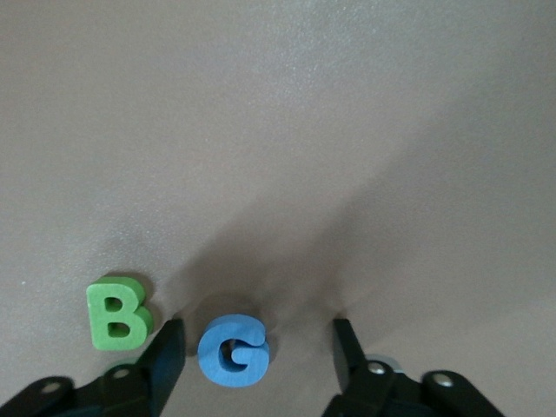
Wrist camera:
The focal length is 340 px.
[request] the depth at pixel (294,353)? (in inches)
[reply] About 6.1 inches from the camera.
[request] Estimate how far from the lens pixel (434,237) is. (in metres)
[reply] About 0.143 metres.
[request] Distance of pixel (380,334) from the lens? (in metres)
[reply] Somewhere near 0.151 metres.
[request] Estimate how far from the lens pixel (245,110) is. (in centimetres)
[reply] Around 13.6 centimetres.
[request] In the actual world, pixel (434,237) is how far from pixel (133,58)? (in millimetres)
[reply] roughly 145 millimetres
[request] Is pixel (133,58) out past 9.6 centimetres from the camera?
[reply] Yes
